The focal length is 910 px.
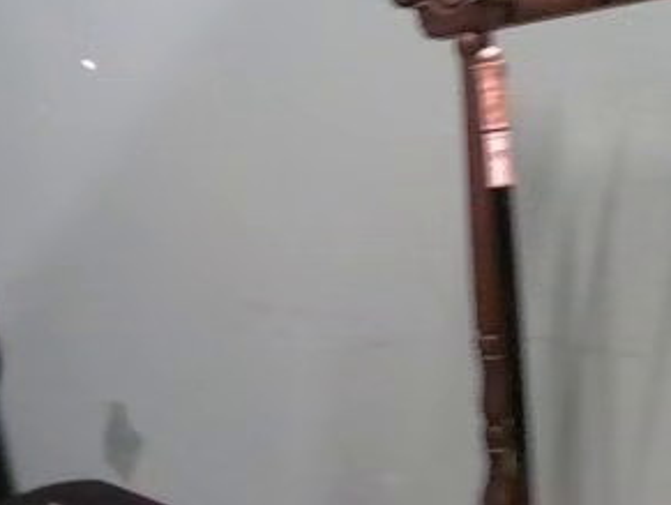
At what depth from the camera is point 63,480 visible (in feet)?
3.05

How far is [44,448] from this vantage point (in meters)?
0.94

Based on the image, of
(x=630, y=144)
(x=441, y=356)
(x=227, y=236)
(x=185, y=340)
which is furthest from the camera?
(x=185, y=340)

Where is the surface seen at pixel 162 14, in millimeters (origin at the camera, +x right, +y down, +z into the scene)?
(-122, -167, 667)

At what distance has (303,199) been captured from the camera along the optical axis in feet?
1.95

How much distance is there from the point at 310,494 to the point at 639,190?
1.112 ft

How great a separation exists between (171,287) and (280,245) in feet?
0.47

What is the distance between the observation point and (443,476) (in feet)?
1.77

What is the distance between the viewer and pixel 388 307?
1.819 ft

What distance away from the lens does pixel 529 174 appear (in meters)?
0.46

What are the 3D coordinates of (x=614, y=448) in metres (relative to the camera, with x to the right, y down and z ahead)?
(0.142, 0.100, 0.447)

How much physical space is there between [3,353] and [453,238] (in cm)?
63.3

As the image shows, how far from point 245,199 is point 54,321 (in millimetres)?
332

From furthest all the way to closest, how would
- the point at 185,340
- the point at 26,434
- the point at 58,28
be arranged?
the point at 26,434 → the point at 58,28 → the point at 185,340

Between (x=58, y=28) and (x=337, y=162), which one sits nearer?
(x=337, y=162)

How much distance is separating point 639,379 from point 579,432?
4.9cm

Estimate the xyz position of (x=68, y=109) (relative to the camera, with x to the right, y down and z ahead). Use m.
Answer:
(-0.223, -0.118, 0.786)

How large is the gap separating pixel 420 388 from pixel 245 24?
26.1cm

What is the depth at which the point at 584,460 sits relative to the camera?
46.1 cm

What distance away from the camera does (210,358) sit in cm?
69.9

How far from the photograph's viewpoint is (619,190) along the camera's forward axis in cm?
42.4

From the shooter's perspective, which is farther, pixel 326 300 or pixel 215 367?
pixel 215 367

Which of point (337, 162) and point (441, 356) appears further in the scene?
point (337, 162)
